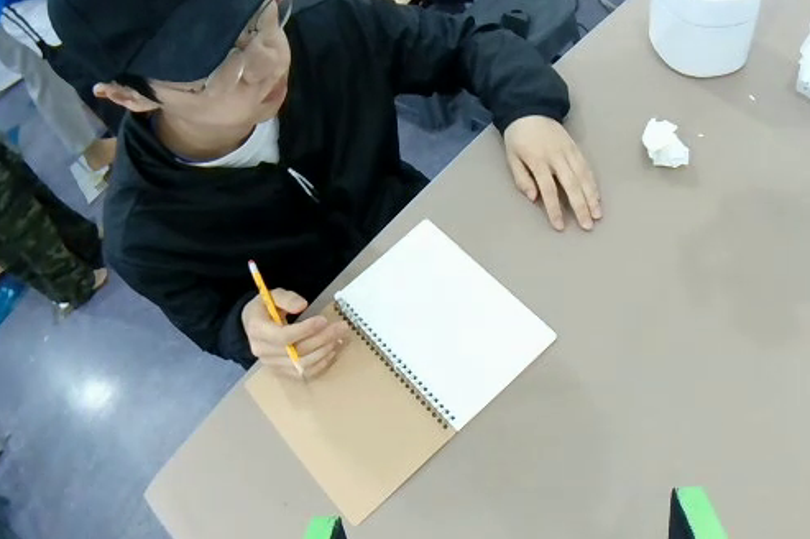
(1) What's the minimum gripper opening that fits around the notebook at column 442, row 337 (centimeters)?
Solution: ~27.9 centimeters.
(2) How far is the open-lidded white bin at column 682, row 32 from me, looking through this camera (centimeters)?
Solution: ~62.9 centimeters.
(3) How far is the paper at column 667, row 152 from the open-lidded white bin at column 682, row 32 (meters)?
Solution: ~0.166 meters.
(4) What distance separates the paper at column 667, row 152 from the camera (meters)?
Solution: ~0.634 meters.
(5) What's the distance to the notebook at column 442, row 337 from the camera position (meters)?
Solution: ~0.614 meters.
